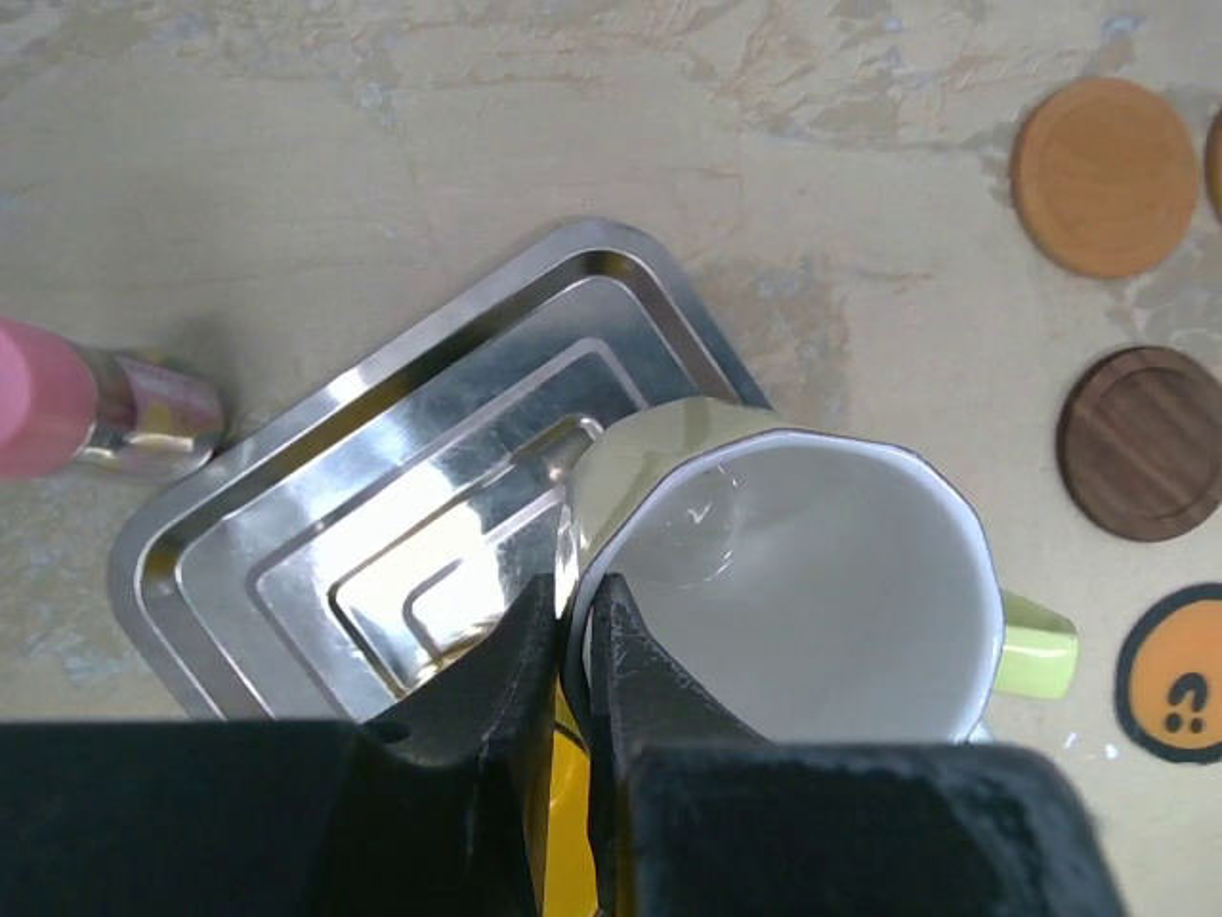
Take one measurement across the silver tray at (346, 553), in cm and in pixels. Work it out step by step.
Actual span ≈ 25.9 cm
Edge pixels: (161, 676), (706, 312)
Span in the image = √((706 - 161)² + (676 - 312)²) = 655 px
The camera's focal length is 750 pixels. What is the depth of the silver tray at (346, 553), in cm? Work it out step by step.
Depth = focal length · actual span / span in the image = 750 · 25.9 / 655 = 29.7 cm
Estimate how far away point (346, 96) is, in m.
0.300
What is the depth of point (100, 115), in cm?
28.9
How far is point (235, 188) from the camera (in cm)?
29.5
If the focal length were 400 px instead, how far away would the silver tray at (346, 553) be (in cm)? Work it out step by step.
Depth = focal length · actual span / span in the image = 400 · 25.9 / 655 = 15.8 cm
